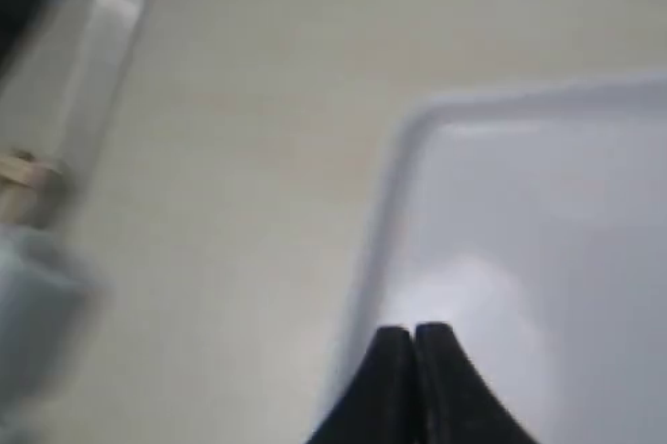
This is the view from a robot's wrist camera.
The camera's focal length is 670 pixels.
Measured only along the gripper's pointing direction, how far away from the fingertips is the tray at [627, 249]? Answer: 14 centimeters
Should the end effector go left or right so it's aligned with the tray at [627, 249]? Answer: right
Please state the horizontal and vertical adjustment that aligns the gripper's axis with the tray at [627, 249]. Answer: right: 9 centimeters / down: 4 centimeters
